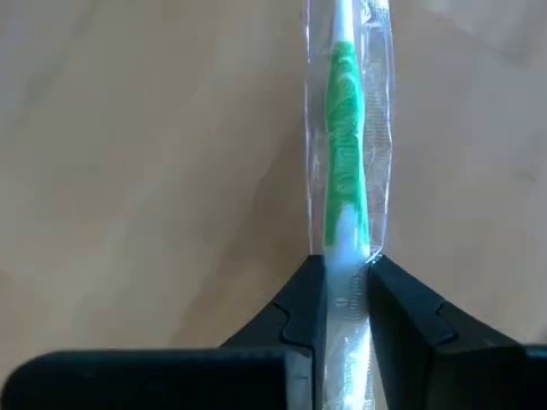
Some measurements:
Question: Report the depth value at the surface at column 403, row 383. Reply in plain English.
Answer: Looking through the camera, the surface at column 403, row 383 is about 6.9 cm away.

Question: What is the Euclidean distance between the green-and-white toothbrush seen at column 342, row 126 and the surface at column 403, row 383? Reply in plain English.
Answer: The direct distance between the green-and-white toothbrush seen at column 342, row 126 and the surface at column 403, row 383 works out to 6.4 cm.

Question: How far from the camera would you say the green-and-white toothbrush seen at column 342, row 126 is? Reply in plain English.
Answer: Along the camera's viewing axis, the green-and-white toothbrush seen at column 342, row 126 is 10.0 cm out.

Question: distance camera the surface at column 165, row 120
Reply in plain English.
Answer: From where the picture was taken, the surface at column 165, row 120 is about 12.1 cm away.

